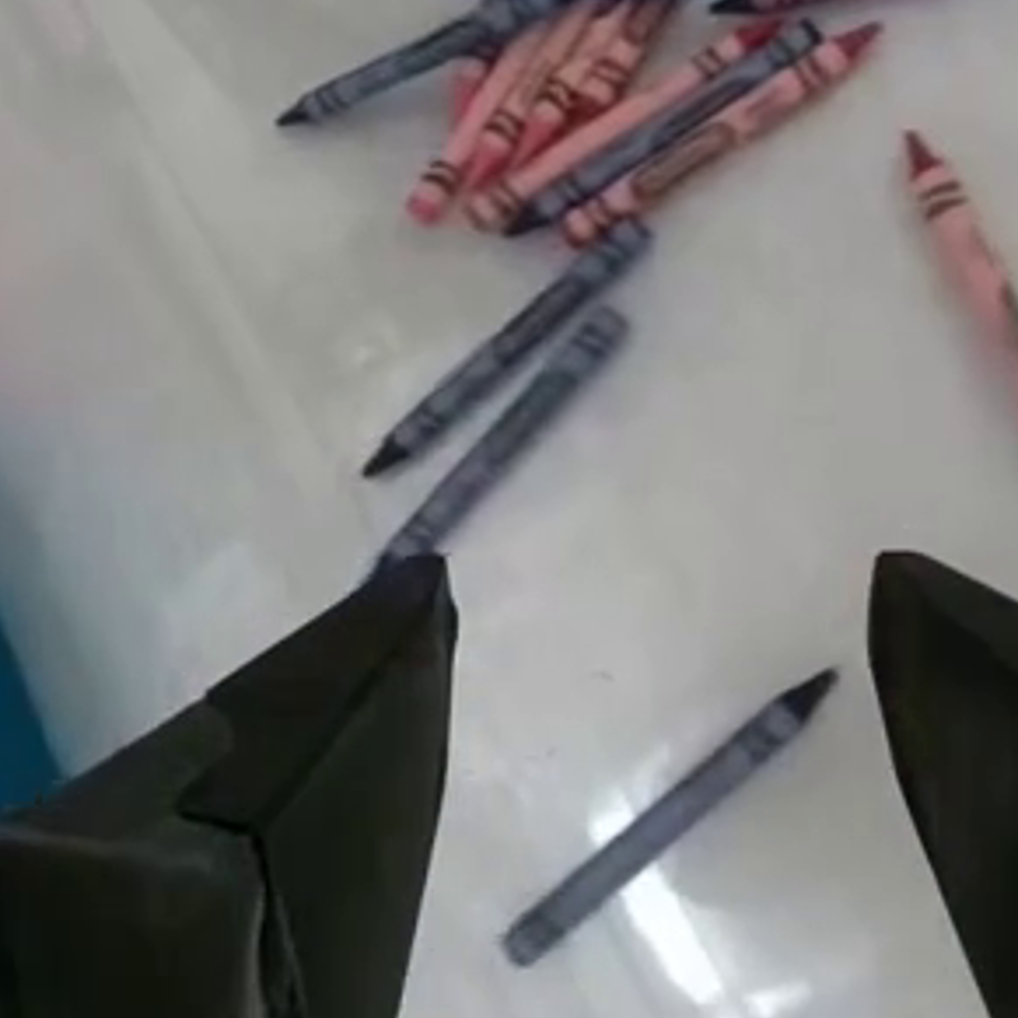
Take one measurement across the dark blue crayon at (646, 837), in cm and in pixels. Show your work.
Physical size ≈ 9.6 cm
Edges: (509, 955), (839, 673)
Size in pixels = sqrt((839 - 509)^2 + (955 - 673)^2) = 434 px
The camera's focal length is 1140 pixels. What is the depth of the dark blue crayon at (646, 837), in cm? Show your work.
Depth = focal length * physical size / size in pixels = 1140 * 9.6 / 434 = 25.2 cm
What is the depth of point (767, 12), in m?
0.288
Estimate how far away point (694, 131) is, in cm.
28.4
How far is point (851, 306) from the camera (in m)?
0.274
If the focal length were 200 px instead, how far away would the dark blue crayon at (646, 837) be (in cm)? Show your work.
Depth = focal length * physical size / size in pixels = 200 * 9.6 / 434 = 4.4 cm
